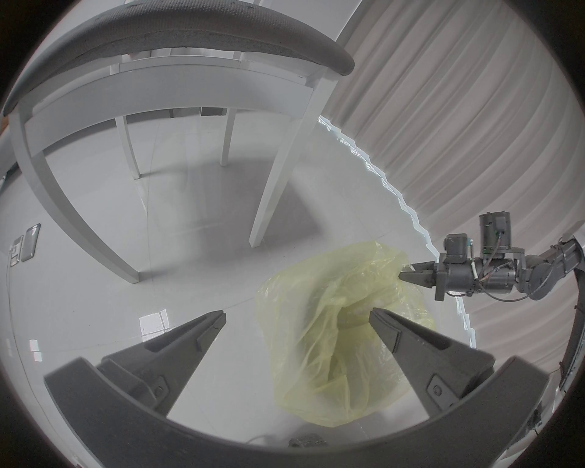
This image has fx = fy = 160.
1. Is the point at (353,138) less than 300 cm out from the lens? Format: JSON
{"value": true}
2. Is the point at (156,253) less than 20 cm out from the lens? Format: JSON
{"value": false}
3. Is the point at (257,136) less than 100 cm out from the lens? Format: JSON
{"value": true}
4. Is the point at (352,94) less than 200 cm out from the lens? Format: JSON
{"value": true}
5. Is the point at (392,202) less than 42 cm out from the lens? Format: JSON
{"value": false}
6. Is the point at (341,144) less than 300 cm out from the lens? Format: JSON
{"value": true}
